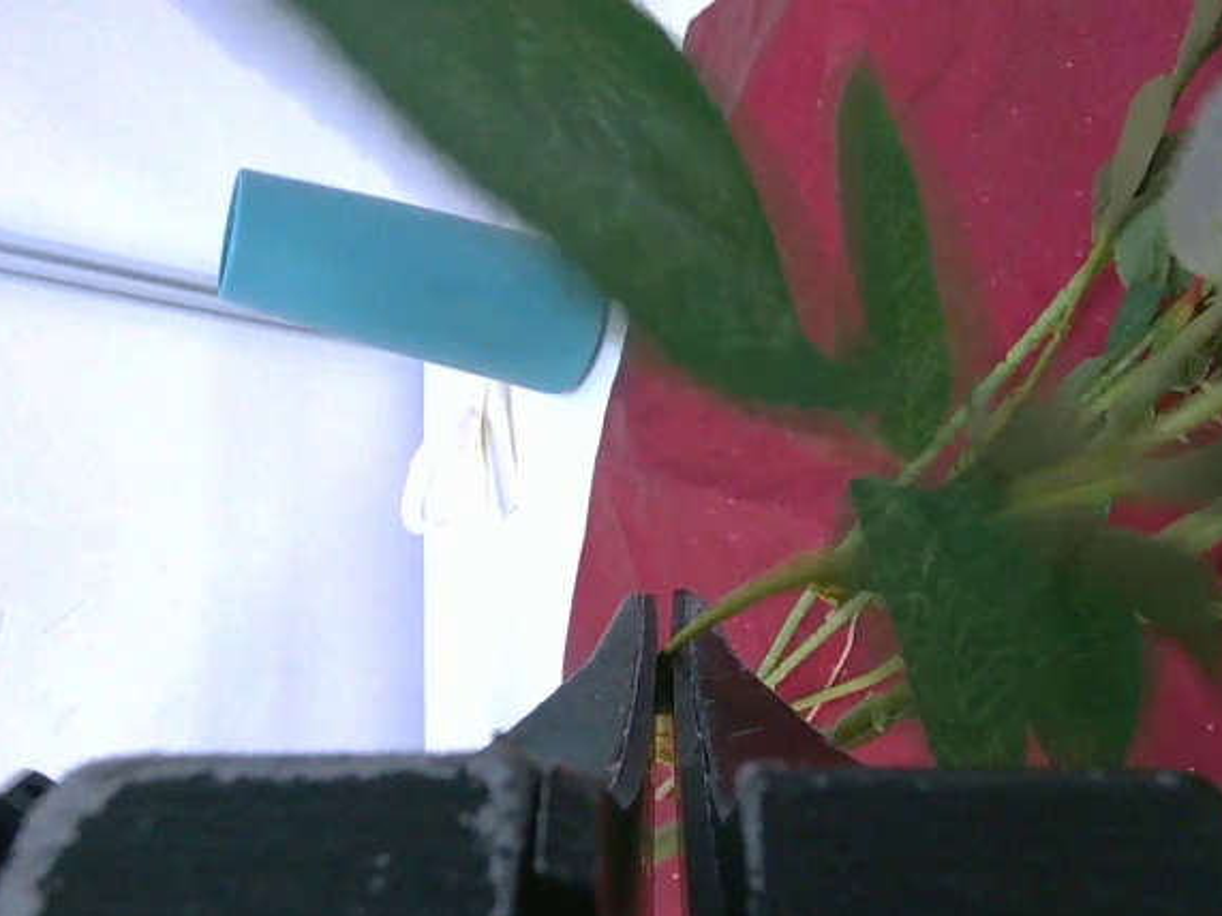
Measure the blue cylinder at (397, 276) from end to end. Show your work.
Actual size ≈ 21.4 cm
Edges: (225, 232), (602, 330)
Apparent size = sqrt((602 - 225)^2 + (330 - 232)^2) = 390 px
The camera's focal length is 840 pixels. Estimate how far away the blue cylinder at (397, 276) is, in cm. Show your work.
Distance = focal length * actual size / apparent size = 840 * 21.4 / 390 = 46.1 cm
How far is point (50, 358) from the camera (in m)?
0.736
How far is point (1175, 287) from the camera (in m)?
0.217
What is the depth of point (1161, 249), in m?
0.216
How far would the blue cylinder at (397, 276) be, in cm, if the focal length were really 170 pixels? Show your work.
Distance = focal length * actual size / apparent size = 170 * 21.4 / 390 = 9.3 cm
